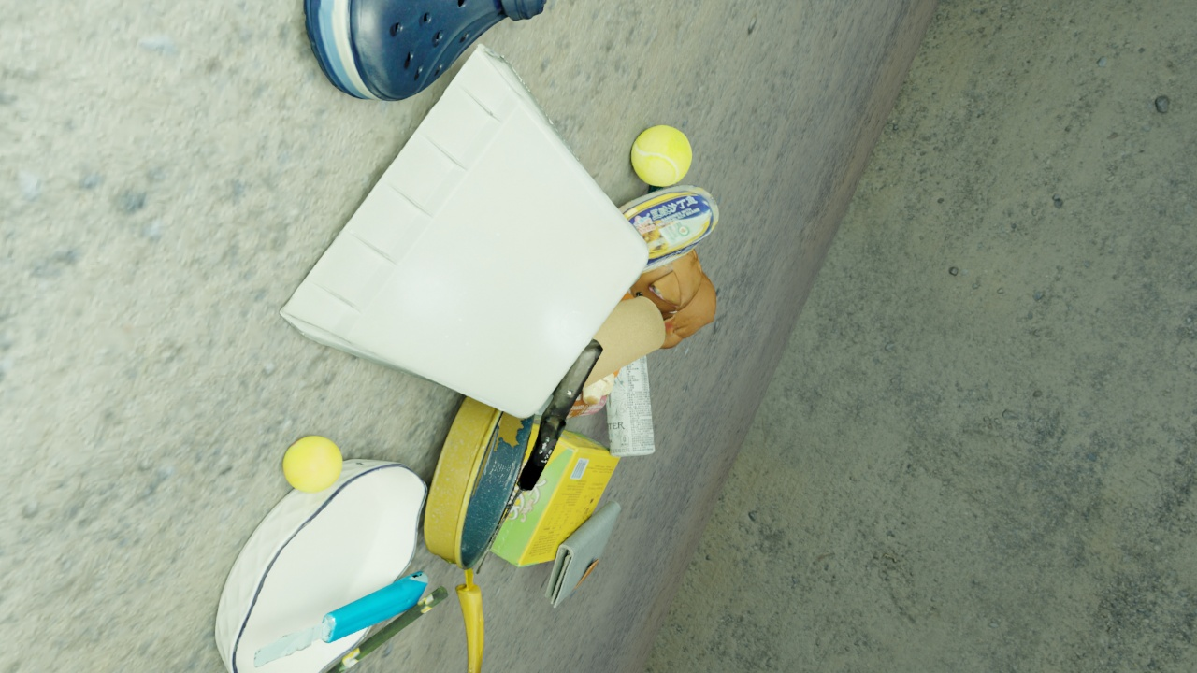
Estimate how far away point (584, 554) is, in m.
1.119
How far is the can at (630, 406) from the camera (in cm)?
110.8
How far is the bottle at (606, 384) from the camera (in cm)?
96.6
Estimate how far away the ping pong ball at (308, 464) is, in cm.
60.8
